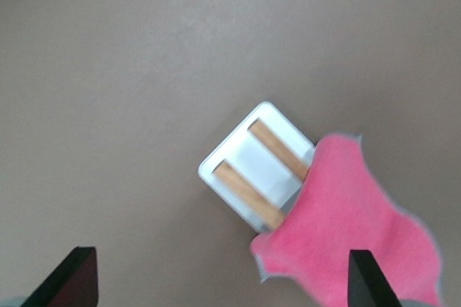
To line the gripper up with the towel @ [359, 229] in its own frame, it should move 0.10 m right and 0.06 m down.
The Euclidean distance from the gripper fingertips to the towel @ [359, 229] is 0.21 m.
